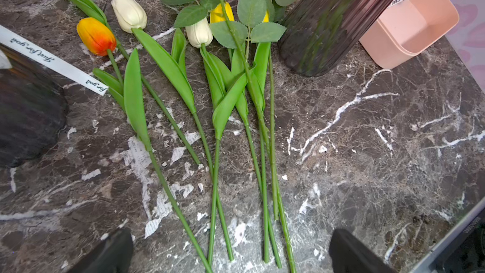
If this photo were printed on thin paper and viewed from the printed side, on which side would the orange tulip at (96, 36) be: right or left? Answer in JSON.
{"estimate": "left"}
Which of the image's two halves, left or right, should you print if you want the orange tulip at (96, 36) out of the print? Answer in JSON.
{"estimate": "right"}
